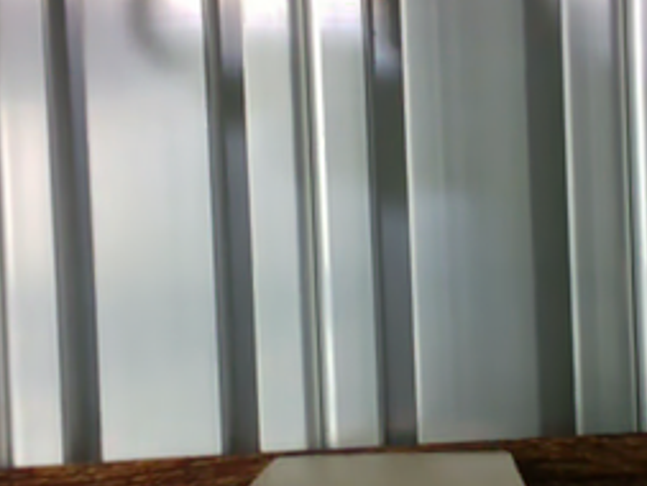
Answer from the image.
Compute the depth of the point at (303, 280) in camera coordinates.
about 29.2 centimeters

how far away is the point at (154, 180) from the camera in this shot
about 29.7 centimeters

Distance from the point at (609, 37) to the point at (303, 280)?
about 9.7 centimeters

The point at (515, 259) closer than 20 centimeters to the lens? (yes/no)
no

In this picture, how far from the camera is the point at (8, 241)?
about 30.1 centimeters

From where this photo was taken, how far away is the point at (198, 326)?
about 29.4 centimeters

